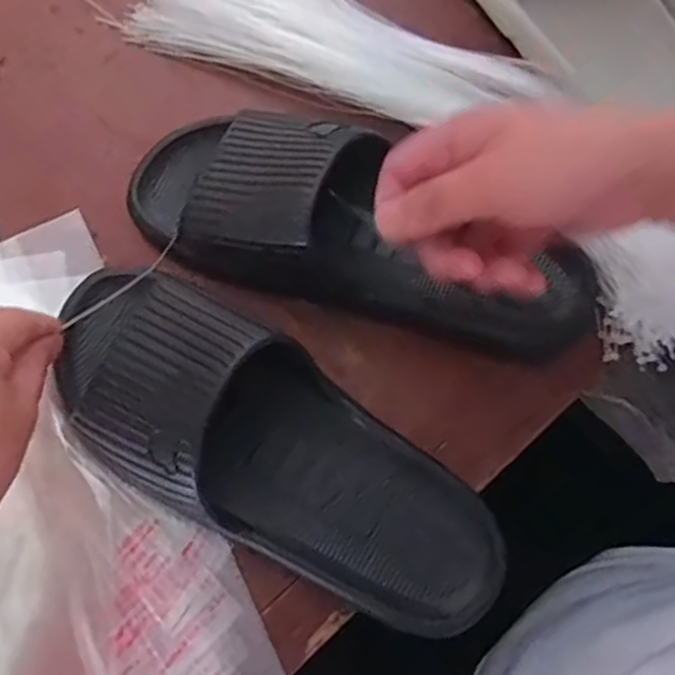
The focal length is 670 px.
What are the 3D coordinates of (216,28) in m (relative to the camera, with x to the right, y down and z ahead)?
(-0.082, -0.208, 0.454)

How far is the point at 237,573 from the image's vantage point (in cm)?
36.4

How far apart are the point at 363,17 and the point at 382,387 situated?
25.1 cm

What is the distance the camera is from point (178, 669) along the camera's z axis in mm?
348

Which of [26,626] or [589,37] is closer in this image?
[26,626]

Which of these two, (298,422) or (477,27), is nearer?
(298,422)

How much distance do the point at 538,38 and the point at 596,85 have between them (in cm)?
5.1

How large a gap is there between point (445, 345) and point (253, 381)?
119 millimetres

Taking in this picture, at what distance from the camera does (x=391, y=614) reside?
0.340 m

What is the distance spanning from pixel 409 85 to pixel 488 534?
0.917ft

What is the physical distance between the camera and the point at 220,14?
17.78 inches

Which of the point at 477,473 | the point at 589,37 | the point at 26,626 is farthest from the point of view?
the point at 589,37

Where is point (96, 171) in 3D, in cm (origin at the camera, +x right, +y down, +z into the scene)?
(-15.7, -10.8, 43.8)

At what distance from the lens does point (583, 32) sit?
44.4 centimetres

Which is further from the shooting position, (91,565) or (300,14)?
(300,14)

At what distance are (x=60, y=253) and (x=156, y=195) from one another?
71 millimetres

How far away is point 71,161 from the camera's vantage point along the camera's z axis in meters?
0.440

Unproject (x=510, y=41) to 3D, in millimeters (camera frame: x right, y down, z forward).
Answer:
(120, -205, 467)

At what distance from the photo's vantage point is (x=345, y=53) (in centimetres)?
44.7

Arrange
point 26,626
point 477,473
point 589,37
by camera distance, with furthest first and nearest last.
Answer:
1. point 589,37
2. point 477,473
3. point 26,626

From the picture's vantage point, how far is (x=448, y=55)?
1.420 feet

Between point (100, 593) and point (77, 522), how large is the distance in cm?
4.0

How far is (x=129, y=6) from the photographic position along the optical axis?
47.7 centimetres
